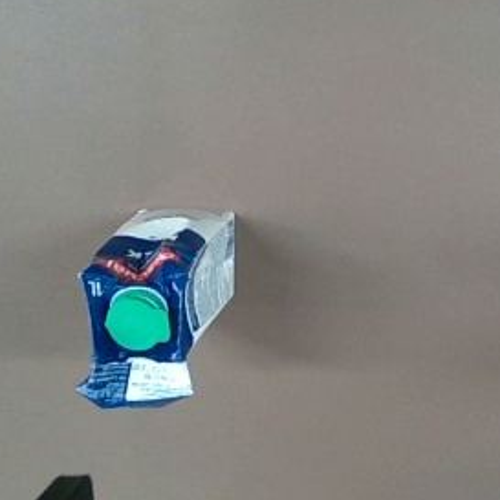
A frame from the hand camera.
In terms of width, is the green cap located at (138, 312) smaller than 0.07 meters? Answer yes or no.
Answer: Yes
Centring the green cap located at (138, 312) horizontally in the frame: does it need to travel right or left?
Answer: Right
